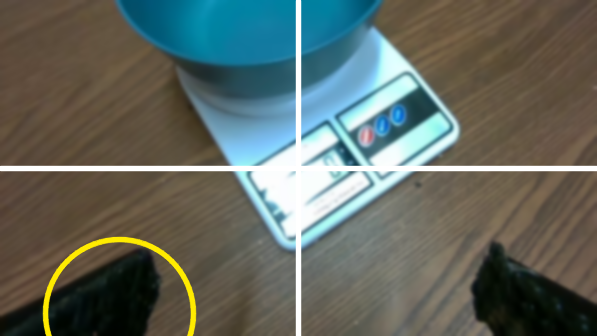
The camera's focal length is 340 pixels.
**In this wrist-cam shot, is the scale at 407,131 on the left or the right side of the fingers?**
Right

